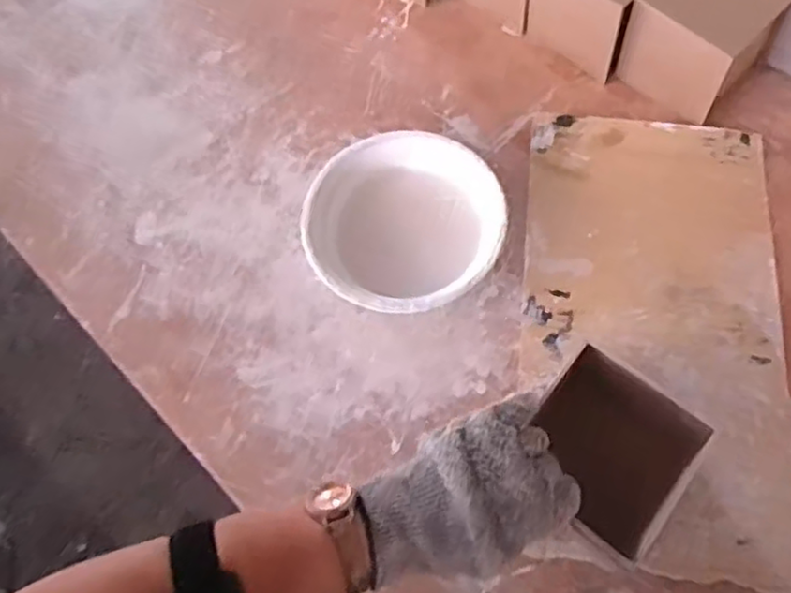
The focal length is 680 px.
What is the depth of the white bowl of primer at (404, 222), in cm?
60.4
